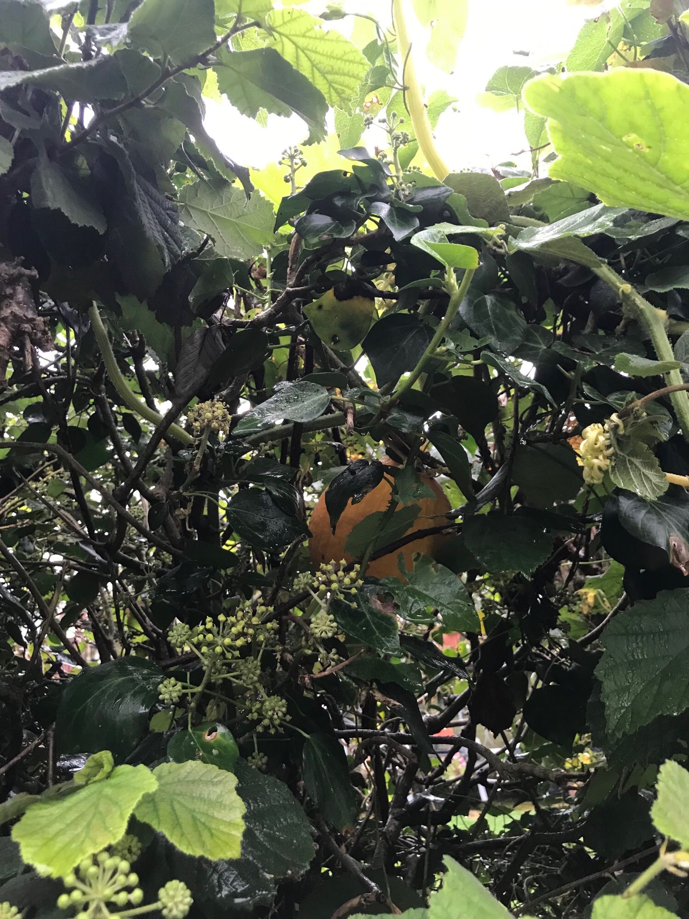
how long the green leaf at x=81, y=820 is?
1. 91 millimetres
2. 36 millimetres
3. 23 millimetres
4. 57 millimetres
=> 1
Please tell me the depth of the orange pumpkin as seen from the camera.
1. 853 millimetres
2. 392 millimetres
=> 1
would the dark green leaf at x=107, y=706 be more than 140 millimetres across
1. Yes
2. No
=> 2
200 millimetres of clearance, enough for the orange pumpkin?
1. Yes
2. No
=> 1
Let's figure out how wide the yellow vine stem at x=123, y=386 is.
=> 10 millimetres
